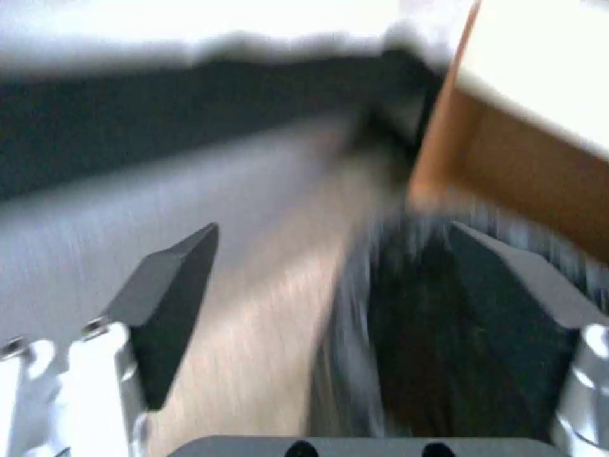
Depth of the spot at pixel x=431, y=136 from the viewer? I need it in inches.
25.1
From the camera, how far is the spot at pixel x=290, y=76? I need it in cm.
38.9
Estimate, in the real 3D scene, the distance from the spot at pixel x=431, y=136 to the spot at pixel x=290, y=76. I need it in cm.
37.1
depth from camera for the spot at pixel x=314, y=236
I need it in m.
0.666
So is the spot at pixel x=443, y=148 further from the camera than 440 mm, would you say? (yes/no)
yes
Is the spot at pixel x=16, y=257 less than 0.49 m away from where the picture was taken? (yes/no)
yes
